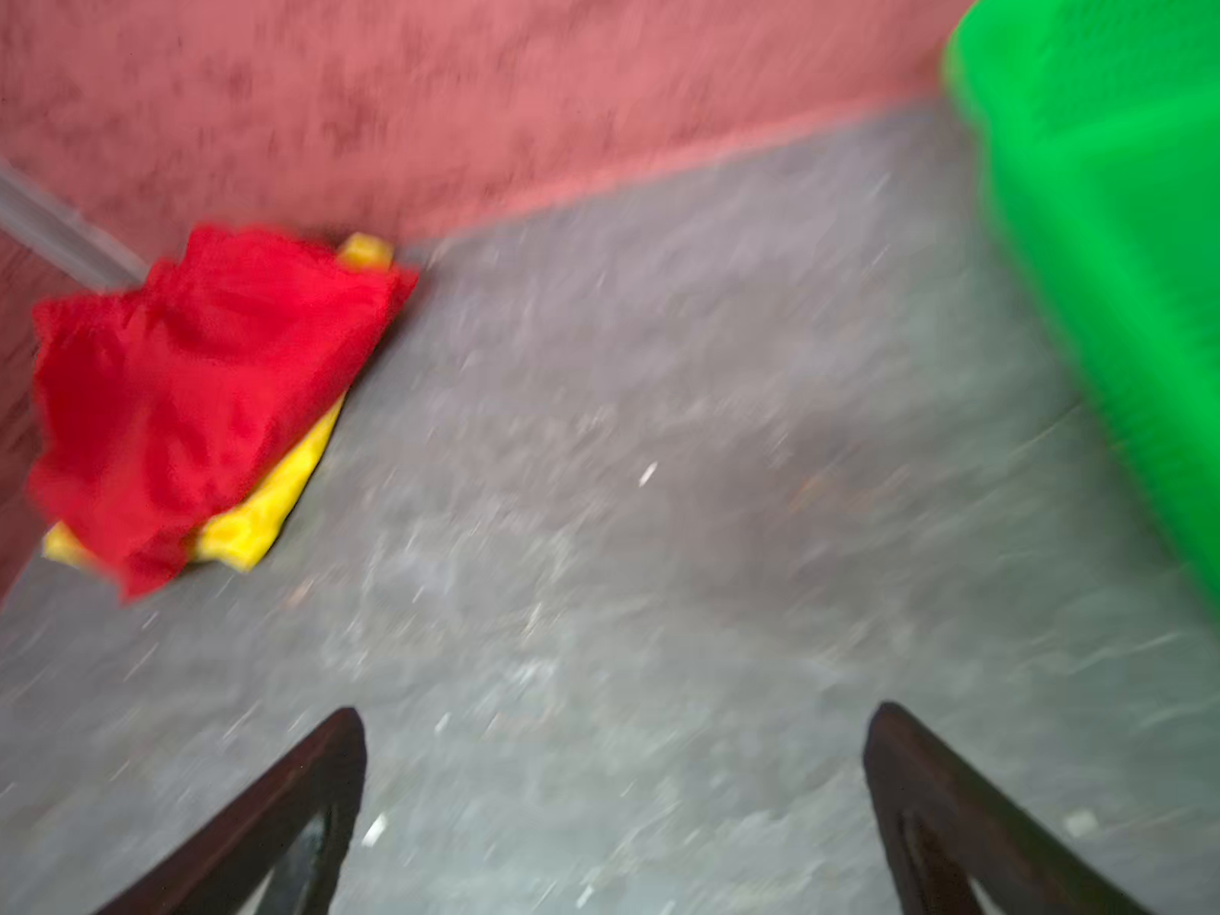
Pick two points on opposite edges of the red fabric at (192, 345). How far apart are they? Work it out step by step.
True span ~ 30.3 cm
Edges: (42, 510), (290, 239)
Apparent span = sqrt((290 - 42)**2 + (510 - 239)**2) = 367 px
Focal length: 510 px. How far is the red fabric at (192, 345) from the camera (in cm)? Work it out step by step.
Depth = focal length * true span / apparent span = 510 * 30.3 / 367 = 42.1 cm
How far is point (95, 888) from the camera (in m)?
0.321
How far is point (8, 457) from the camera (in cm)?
56.3
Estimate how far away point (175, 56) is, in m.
0.444
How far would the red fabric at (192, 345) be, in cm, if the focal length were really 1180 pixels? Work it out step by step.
Depth = focal length * true span / apparent span = 1180 * 30.3 / 367 = 97.4 cm
